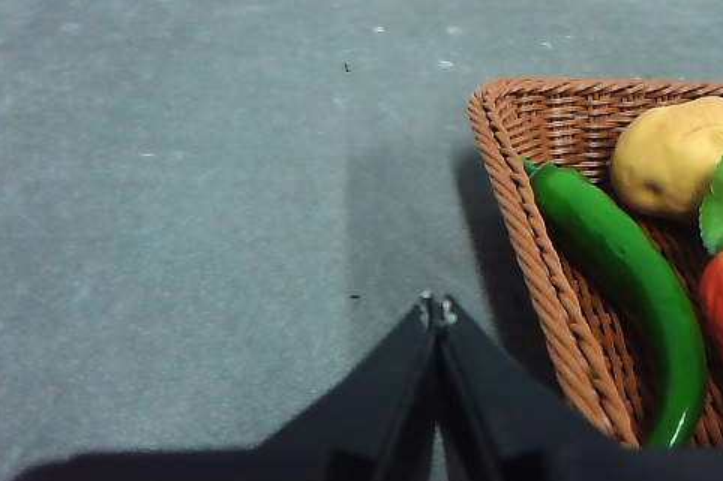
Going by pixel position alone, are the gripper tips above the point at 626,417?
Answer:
yes
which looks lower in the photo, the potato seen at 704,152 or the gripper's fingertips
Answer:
the gripper's fingertips
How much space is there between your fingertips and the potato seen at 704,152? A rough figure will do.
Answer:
22 centimetres
